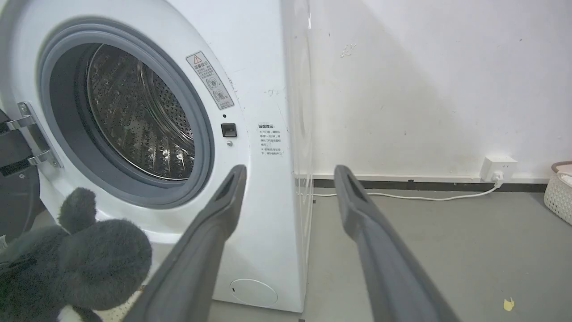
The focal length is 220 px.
1. Range to the spot at <268, 249> in cm?
41.5 centimeters.
2. Find the distance between the spot at <346, 28> and the camera. (in cm)
The spot at <346, 28> sits about 67.5 centimeters away.
3. In this picture, how far from the camera is the spot at <394, 188> in cm?
88.7 centimeters or so.
4. Would the spot at <322, 47> be farther from the viewpoint than the spot at <220, 302>?
Yes.
5. How far away from the viewer does the spot at <217, 73> sit in cm?
Approximately 29.4 centimeters.
6. i need the depth for the spot at <254, 109>
(in cm)
The camera is 28.9 centimeters from the spot at <254, 109>.
7. Measure the spot at <268, 249> to the spot at <394, 188>, straight line. (in cm)
Around 67.6 centimeters.
